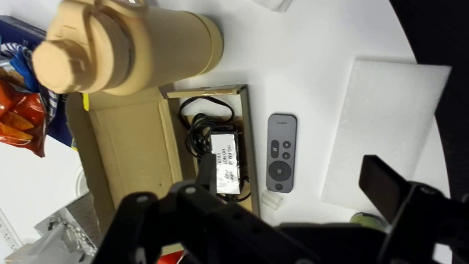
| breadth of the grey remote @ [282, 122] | 44 mm |
